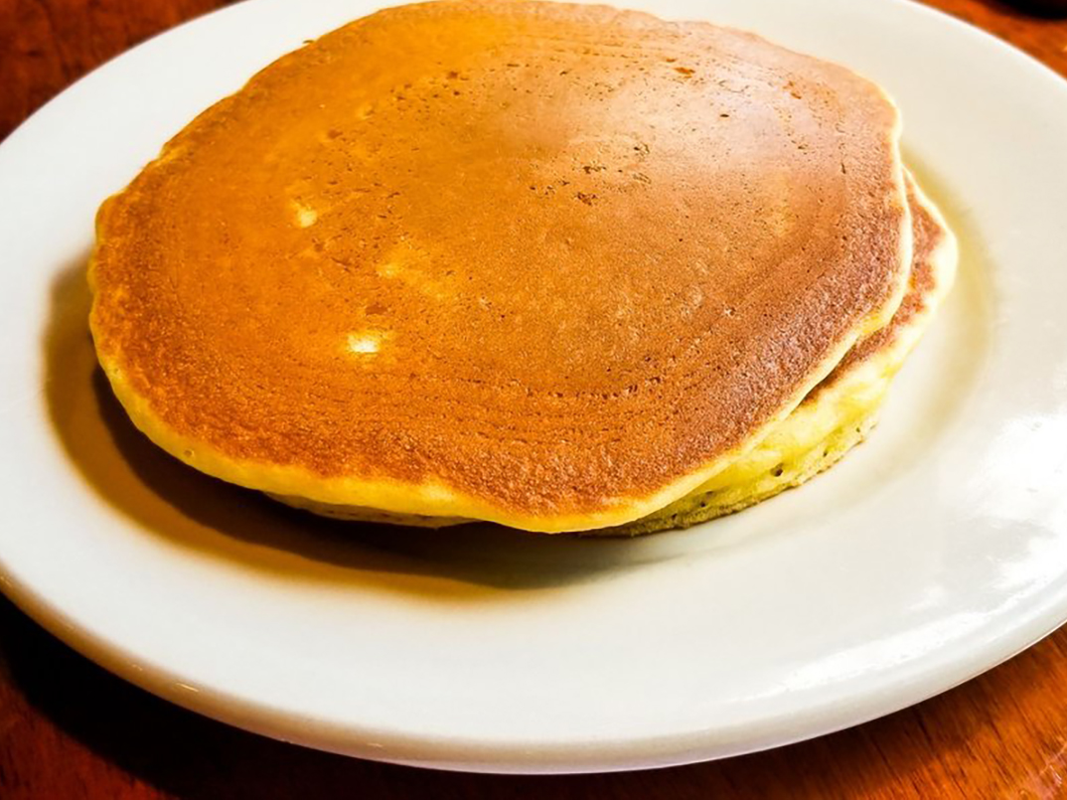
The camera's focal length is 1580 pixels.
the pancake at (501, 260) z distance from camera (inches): 12.5
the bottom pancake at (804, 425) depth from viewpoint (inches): 12.1
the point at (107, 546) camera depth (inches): 11.3
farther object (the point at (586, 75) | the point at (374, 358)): point at (586, 75)
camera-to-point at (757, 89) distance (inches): 14.4
